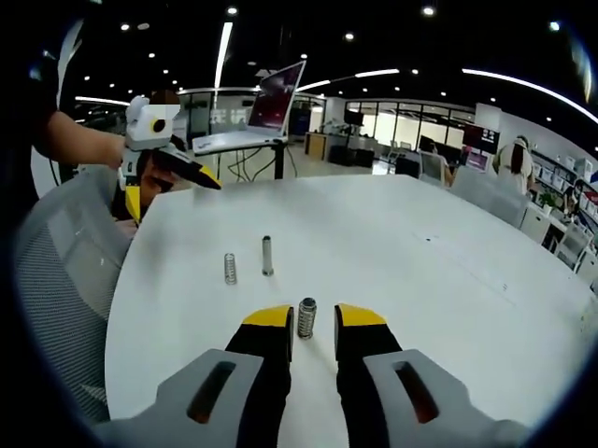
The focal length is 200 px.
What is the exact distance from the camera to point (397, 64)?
305.3cm

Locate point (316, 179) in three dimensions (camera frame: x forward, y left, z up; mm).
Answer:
(716, -34, 149)

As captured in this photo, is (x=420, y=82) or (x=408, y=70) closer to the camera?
(x=408, y=70)

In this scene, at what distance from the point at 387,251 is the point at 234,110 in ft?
19.39

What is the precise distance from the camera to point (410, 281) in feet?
0.86

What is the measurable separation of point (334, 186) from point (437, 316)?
537mm

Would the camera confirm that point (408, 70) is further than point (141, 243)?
Yes

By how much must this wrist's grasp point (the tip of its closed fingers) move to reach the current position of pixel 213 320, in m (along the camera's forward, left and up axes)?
(0.055, 0.107, -0.049)

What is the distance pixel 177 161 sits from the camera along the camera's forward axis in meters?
0.24

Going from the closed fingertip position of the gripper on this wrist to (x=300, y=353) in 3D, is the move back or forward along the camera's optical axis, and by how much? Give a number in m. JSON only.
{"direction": "forward", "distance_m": 0.036}

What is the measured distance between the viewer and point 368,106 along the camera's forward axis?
209.29 inches

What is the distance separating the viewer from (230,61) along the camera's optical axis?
3.47 metres

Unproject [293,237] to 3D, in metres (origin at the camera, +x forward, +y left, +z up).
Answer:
(0.354, 0.024, -0.031)

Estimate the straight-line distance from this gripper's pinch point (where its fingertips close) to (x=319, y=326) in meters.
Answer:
0.09

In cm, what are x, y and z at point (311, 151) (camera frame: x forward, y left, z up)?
(514.5, -12.4, 186.0)

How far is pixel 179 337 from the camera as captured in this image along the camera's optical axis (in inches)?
5.90

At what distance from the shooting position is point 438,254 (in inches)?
12.95

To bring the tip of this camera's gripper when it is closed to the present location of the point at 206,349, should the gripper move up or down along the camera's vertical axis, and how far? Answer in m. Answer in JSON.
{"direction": "down", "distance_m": 0.067}

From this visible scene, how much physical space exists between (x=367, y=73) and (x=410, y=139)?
7.472 feet

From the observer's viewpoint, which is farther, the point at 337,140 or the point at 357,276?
the point at 337,140

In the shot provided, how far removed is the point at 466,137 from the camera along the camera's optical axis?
222.0 cm

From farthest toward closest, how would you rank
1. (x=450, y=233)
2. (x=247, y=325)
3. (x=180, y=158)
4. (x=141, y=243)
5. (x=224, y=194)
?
(x=224, y=194) > (x=450, y=233) > (x=141, y=243) > (x=180, y=158) > (x=247, y=325)

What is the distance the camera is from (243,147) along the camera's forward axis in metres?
0.47

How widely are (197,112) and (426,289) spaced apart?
6.24m

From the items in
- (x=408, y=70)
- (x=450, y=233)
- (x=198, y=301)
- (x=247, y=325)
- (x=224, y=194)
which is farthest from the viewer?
(x=408, y=70)

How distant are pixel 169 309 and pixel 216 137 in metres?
0.57

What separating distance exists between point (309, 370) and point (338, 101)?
6651mm
